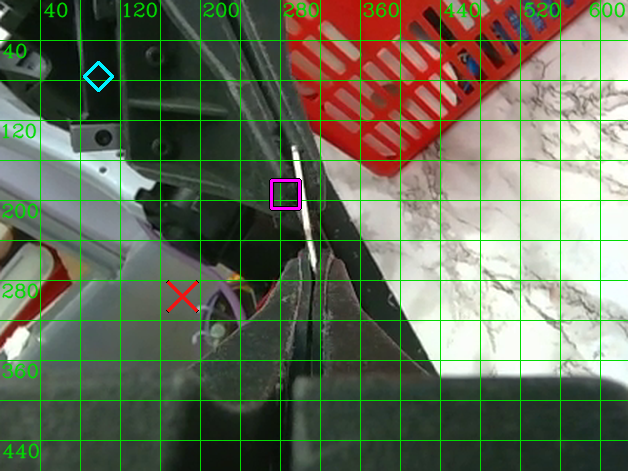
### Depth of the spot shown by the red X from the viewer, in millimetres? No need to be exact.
667 mm

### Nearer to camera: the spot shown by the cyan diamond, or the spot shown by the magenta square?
the spot shown by the magenta square

